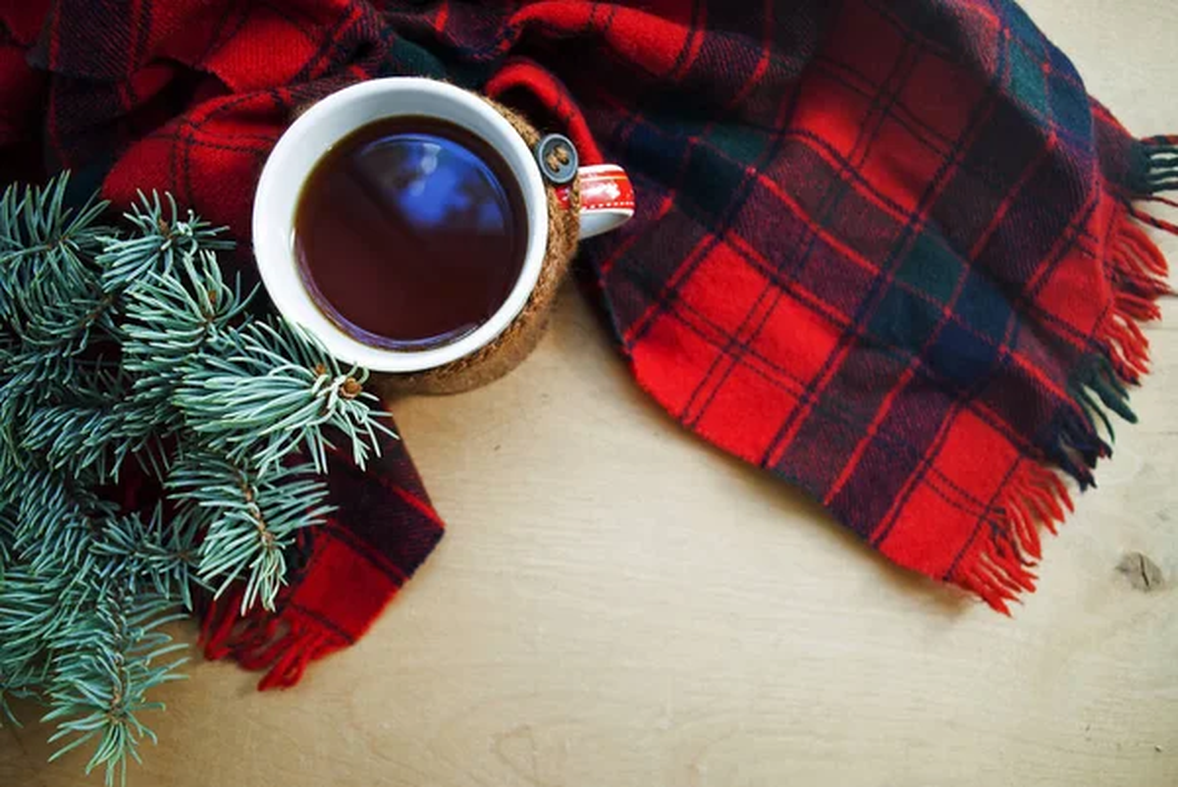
Prompt: Farther one, the surface at (1016, 265) or the white ceramic mug located at (391, 104)?
Response: the surface at (1016, 265)

Prompt: Looking at this photo, what's the depth of the surface at (1043, 668), in centimetres?
Response: 43 cm

Prompt: Find the distance between the dark tea in mug located at (411, 232) and the camera. Report lengths in centimetres.
Response: 38 cm

Prompt: Please report the distance between the lens and the surface at (666, 528). Report lengths in centimetres.
Response: 43 cm

Prompt: Estimate depth: the surface at (230, 668). Report lengths in centimetres.
Response: 42 cm

